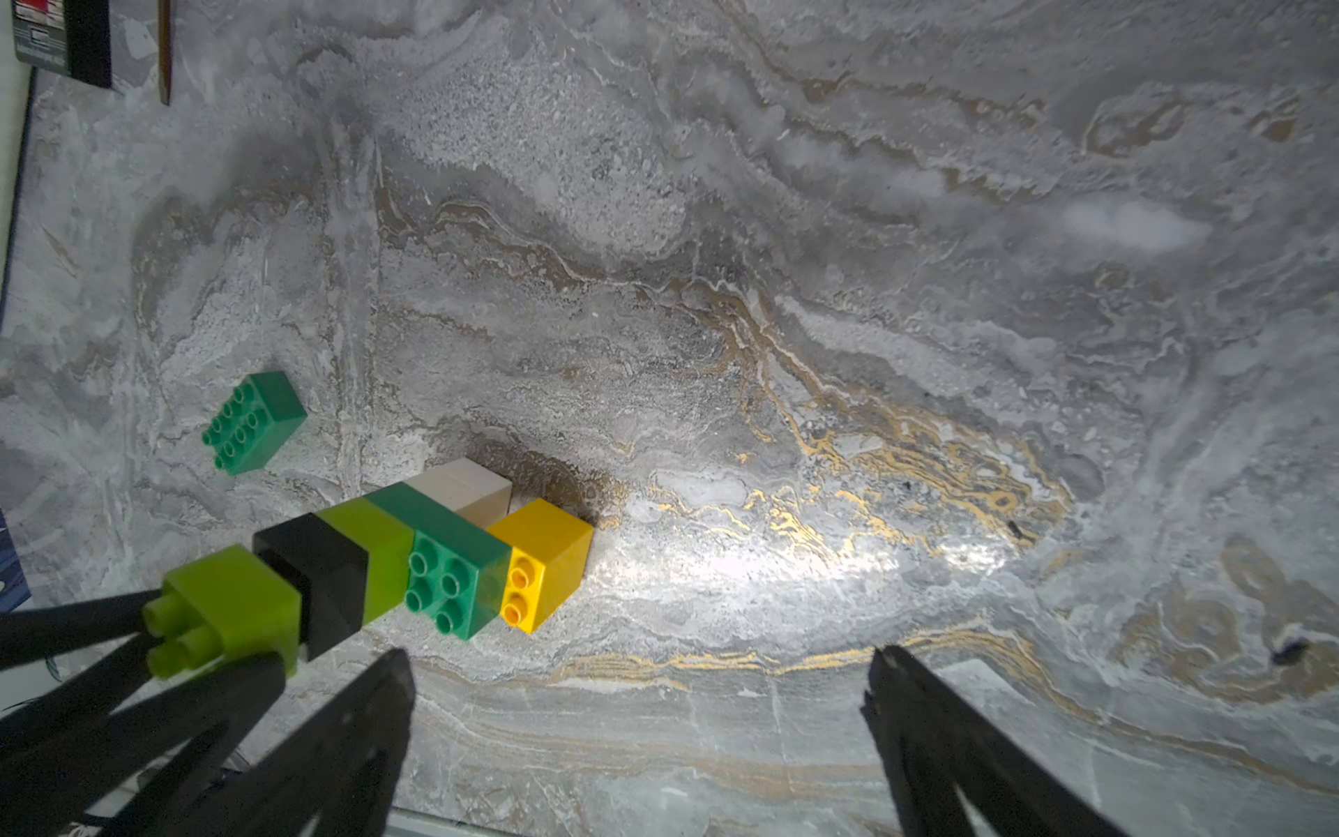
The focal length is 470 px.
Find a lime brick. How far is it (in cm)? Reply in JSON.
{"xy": [225, 612], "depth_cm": 13.8}
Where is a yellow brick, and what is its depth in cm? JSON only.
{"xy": [546, 536], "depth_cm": 20.2}
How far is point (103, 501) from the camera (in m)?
0.39
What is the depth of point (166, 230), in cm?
30.6
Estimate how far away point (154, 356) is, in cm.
33.2
